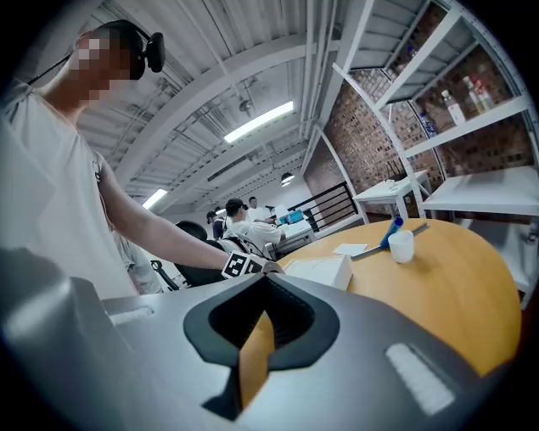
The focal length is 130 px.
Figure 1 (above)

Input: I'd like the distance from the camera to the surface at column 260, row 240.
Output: Around 1.306 meters
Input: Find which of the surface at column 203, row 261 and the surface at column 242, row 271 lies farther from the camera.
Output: The surface at column 203, row 261
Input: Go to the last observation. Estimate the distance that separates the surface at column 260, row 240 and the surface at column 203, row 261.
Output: Around 1.007 meters
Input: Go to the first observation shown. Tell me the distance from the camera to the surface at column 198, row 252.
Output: Around 0.308 meters
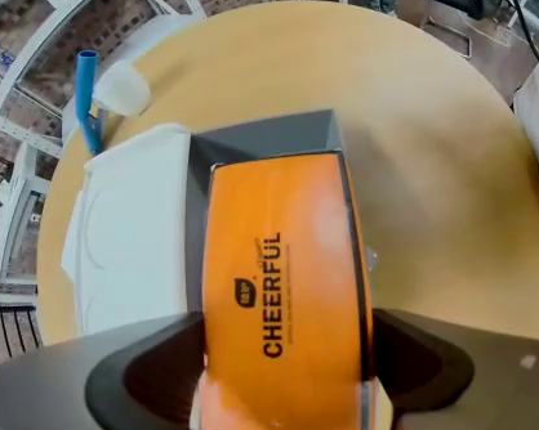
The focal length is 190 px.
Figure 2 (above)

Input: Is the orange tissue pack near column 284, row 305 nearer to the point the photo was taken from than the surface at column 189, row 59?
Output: Yes
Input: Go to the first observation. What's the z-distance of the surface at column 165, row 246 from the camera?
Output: Around 0.261 meters
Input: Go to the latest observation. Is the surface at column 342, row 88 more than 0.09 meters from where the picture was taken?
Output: Yes
